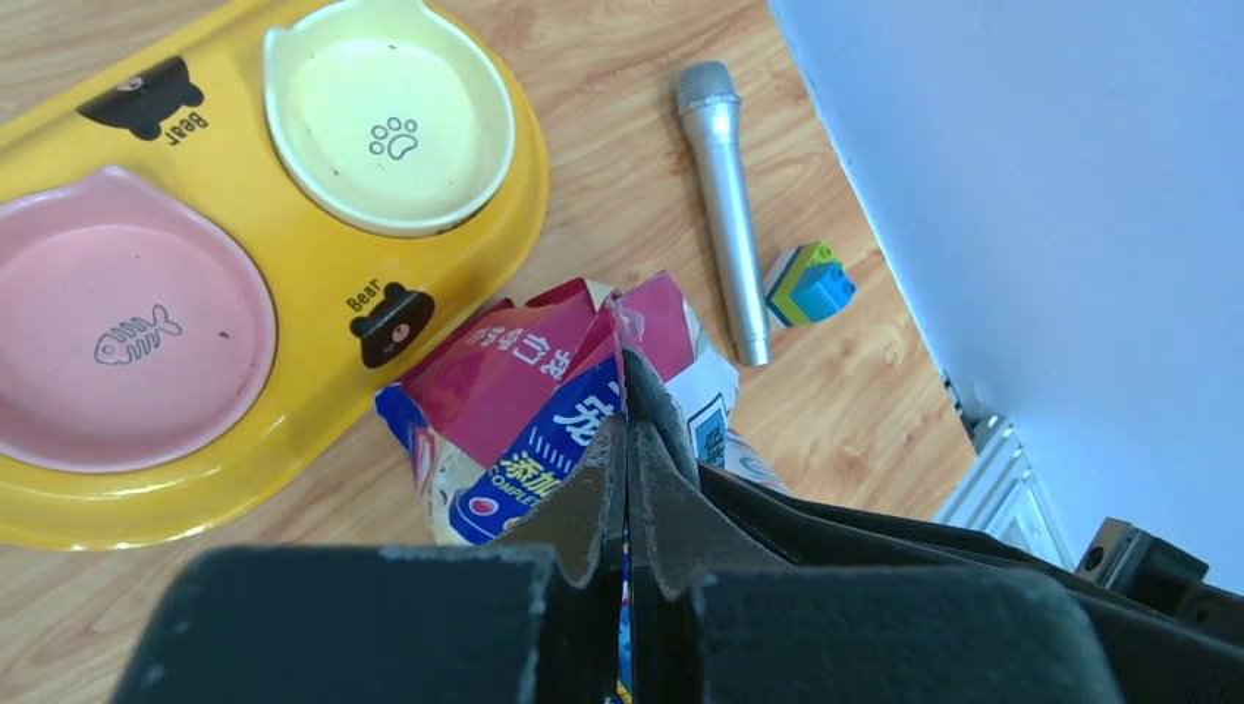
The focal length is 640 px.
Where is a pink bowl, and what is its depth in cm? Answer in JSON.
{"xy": [135, 301], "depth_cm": 30.7}
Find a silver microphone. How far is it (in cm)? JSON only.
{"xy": [706, 84], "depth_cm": 46.7}
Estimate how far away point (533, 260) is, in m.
0.43
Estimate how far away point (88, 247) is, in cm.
29.8
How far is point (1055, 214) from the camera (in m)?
0.55
